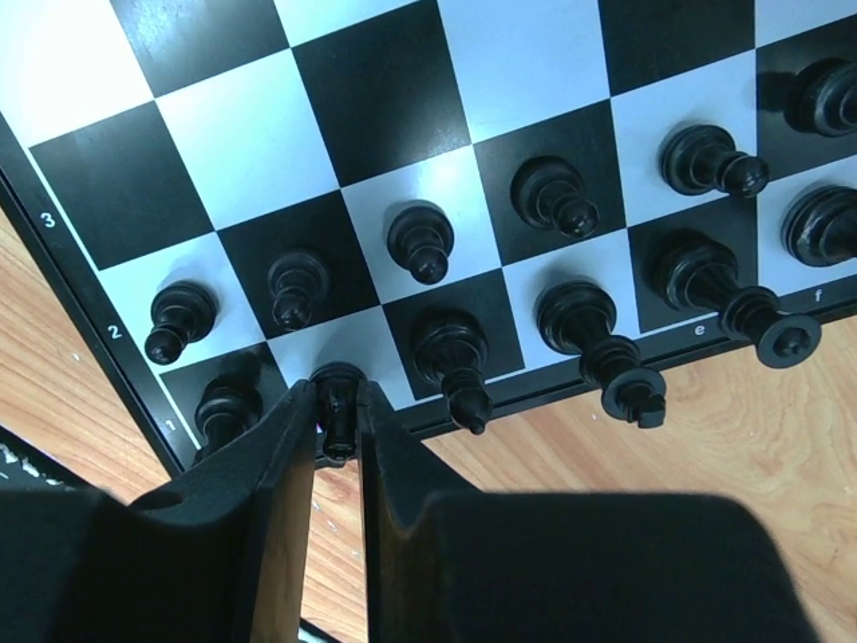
the board at (197, 137) distance (gripper tips) ... 7.0 centimeters
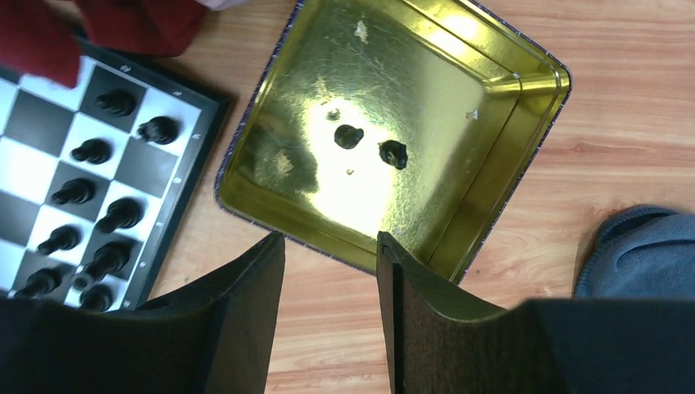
the dark blue cloth at (640, 262) distance (gripper tips) ... 28.4 centimeters
